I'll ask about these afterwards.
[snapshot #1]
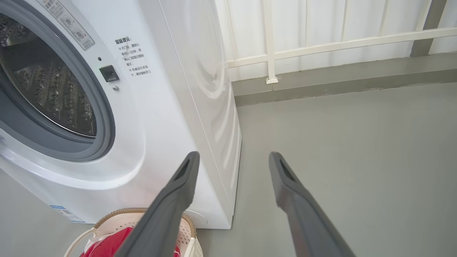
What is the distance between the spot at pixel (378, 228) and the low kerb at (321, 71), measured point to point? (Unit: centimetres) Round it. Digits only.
102
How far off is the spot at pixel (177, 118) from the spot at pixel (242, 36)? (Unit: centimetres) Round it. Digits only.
102
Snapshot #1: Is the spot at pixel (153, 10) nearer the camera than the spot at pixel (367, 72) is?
Yes
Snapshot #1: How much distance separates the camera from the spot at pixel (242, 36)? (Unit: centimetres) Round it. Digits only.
107
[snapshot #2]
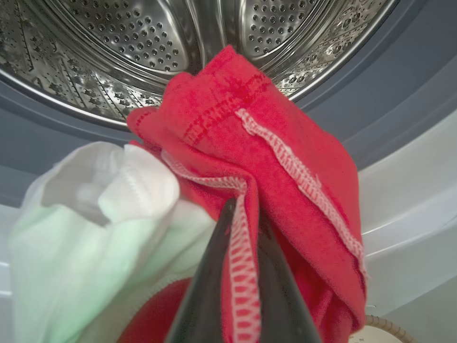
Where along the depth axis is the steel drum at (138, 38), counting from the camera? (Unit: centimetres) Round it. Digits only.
40
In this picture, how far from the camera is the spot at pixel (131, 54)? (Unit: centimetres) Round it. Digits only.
41
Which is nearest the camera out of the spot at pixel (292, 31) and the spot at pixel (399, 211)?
spot at pixel (399, 211)
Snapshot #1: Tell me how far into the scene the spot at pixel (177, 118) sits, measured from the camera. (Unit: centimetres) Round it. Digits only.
28
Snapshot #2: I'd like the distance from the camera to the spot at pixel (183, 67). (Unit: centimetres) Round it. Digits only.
42
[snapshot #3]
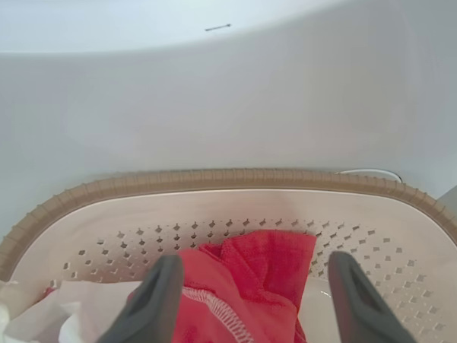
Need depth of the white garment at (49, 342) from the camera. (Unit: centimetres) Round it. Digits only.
19
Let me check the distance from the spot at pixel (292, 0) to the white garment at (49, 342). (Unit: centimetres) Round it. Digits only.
20
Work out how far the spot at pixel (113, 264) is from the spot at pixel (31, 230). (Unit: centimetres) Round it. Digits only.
7
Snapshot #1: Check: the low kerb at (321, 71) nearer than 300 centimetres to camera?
Yes
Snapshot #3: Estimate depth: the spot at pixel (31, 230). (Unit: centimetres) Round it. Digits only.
22
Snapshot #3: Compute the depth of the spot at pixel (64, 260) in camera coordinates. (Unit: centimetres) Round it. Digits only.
24
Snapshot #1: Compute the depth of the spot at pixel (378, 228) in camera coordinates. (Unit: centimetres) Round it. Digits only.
44
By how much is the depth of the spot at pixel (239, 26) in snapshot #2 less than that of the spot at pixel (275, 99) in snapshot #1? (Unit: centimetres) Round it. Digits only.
70
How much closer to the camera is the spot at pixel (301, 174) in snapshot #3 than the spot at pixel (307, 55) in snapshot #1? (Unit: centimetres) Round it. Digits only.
89
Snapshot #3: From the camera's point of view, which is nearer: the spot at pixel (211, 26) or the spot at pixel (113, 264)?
spot at pixel (211, 26)
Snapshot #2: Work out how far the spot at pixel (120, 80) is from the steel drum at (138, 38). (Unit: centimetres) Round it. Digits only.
8
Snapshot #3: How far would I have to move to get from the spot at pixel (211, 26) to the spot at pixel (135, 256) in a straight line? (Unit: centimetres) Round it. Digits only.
18
